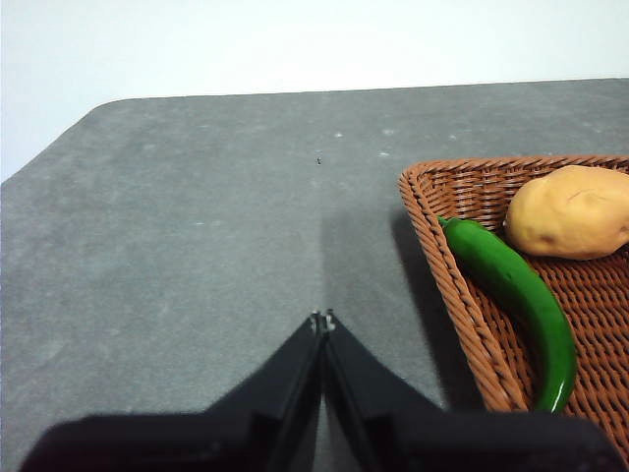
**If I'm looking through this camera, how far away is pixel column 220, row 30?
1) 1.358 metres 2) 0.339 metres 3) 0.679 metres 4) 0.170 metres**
3

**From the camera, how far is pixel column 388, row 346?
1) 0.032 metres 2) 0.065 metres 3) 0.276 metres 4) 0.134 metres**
3

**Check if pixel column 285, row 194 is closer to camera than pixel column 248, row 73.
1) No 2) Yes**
2

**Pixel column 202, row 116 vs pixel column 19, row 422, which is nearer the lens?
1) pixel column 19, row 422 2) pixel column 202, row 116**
1

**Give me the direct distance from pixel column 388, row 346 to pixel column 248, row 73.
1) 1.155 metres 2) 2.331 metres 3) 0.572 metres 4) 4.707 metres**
3

